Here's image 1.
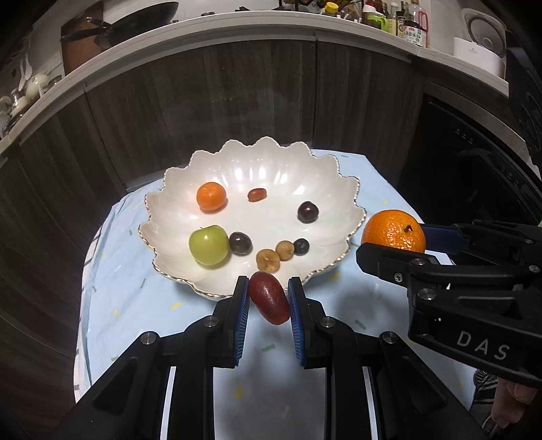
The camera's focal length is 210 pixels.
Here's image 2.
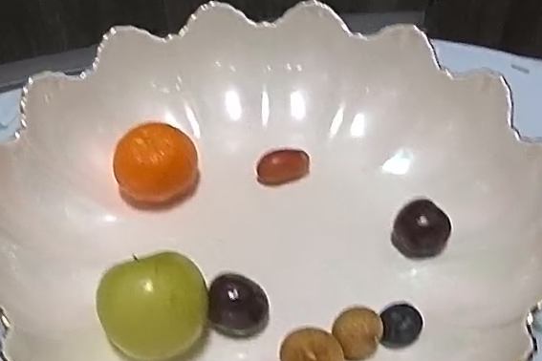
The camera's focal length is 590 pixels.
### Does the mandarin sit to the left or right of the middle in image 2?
Left

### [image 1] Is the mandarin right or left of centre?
Right

